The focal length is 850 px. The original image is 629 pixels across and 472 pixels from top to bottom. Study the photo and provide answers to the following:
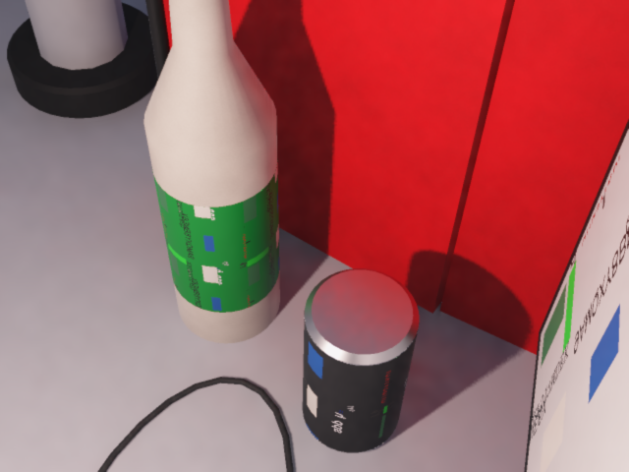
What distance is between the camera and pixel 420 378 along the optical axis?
59.5 centimetres

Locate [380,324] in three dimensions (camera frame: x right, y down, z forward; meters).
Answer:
(0.037, 0.050, 0.478)

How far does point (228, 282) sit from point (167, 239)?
4.8 cm

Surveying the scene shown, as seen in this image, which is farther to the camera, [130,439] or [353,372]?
[130,439]

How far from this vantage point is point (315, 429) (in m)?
0.550

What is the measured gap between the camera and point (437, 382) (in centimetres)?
59.4

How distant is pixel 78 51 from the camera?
726mm

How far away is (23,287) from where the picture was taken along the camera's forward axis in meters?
0.637

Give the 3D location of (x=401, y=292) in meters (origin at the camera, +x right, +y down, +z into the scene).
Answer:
(0.050, 0.033, 0.492)

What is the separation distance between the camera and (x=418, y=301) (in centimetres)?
62.7

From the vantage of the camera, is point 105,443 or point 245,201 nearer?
point 245,201

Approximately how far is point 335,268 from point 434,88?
8.36 inches

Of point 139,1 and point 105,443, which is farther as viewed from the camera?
point 139,1

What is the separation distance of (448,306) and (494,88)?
20.7cm

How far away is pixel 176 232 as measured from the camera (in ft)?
1.721

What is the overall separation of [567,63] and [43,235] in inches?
16.78

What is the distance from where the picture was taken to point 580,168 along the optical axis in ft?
1.543
